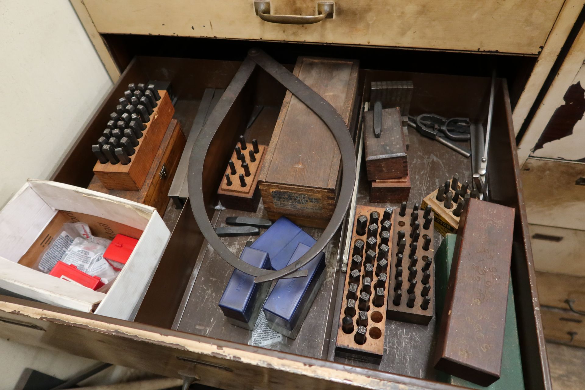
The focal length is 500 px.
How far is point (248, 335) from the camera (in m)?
0.649
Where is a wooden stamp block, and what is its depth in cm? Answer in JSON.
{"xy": [308, 145], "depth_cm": 67.5}
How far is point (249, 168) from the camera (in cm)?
74.1
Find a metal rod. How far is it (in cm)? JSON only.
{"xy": [352, 203], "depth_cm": 68.4}
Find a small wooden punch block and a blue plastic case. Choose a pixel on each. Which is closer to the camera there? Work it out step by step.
Small wooden punch block: at (476, 295), depth ≈ 57.2 cm
Blue plastic case: at (265, 258), depth ≈ 64.1 cm
Depths: 57.2 < 64.1
Closer to the camera: small wooden punch block
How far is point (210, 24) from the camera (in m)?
0.740
